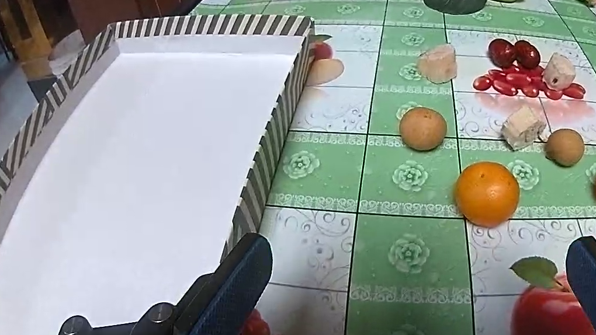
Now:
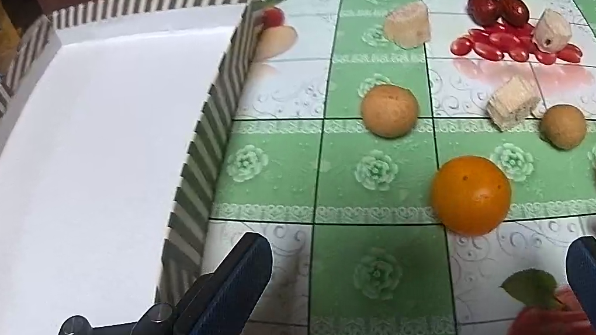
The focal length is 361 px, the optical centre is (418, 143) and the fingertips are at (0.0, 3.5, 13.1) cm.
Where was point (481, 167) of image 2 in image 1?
[495, 168]
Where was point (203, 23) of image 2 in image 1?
[260, 50]
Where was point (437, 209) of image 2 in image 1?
[459, 205]
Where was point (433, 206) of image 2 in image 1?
[456, 203]
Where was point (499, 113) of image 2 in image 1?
[511, 134]
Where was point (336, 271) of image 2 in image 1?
[374, 250]
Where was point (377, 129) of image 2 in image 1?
[412, 143]
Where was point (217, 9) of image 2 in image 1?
[275, 38]
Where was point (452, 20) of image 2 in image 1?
[475, 61]
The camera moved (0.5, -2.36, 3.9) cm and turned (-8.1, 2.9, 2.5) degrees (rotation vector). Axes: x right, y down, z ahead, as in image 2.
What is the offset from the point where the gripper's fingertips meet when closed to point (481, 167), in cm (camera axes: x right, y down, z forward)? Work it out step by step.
Match in image 1: (495, 168)
Lens distortion: small
With the camera's turn undone = (495, 168) rotated by (8.1, -2.9, -2.5) degrees = (476, 114)
Shift in y = 114 − 167 = -53 px
Pixels from centre = 114 − 143 = -29 px
Depth = (focal length × move down − pixels from centre × move ahead) ÷ shift = (361 × (-2.36) − (-29) × 3.9) ÷ (-53) = (-851.96 − (-113.1)) ÷ (-53) = -738.86 ÷ (-53) = 13.9 cm
Right of the camera = (x − centre x) × depth ÷ focal length = (481 − 418) × 13.9 ÷ 361 = 2.4 cm
Down from the camera = (y − centre y) × depth ÷ focal length = (167 − 143) × 13.9 ÷ 361 = 0.9 cm
Offset = (right, down, depth) − fingertips = (2.4, 0.9, 13.9) − (0.0, 3.5, 13.1) = (2.4, -2.6, 0.8) cm
Would closing now pinch that exact spot? no
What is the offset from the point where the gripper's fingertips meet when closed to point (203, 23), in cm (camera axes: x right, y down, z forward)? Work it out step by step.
Match in image 1: (260, 50)
Lens distortion: too large to triangulate
Depth by eye ≈ 21.5 cm
Right of the camera ≈ -15.4 cm
Down from the camera ≈ -8.6 cm
Offset = (right, down, depth) − fingertips = (-15.4, -8.6, 21.5) − (0.0, 3.5, 13.1) = (-15.4, -12.1, 8.4) cm
Would closing now pinch that exact spot? no
